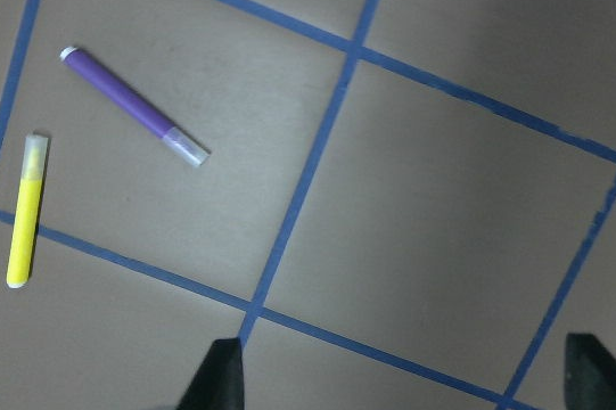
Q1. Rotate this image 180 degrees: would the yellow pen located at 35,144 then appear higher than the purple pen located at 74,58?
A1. Yes.

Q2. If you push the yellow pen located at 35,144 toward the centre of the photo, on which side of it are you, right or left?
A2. Left.

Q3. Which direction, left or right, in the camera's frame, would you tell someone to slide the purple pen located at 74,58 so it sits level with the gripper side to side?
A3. Right.

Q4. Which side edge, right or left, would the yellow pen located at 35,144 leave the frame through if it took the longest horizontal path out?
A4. Right.

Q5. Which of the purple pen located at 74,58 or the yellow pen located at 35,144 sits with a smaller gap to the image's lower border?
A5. The yellow pen.

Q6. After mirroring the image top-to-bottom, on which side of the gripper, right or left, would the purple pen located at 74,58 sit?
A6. Left.

